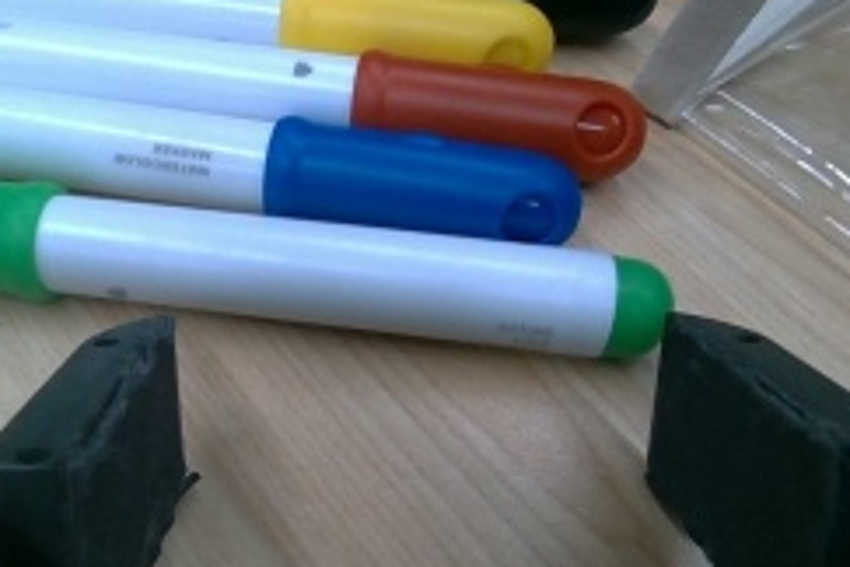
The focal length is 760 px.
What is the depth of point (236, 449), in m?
0.106
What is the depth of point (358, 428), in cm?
10.8
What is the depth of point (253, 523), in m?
0.101
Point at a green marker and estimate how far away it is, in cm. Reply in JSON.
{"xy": [33, 243], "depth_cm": 10.9}
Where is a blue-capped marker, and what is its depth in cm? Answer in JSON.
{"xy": [299, 169], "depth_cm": 11.4}
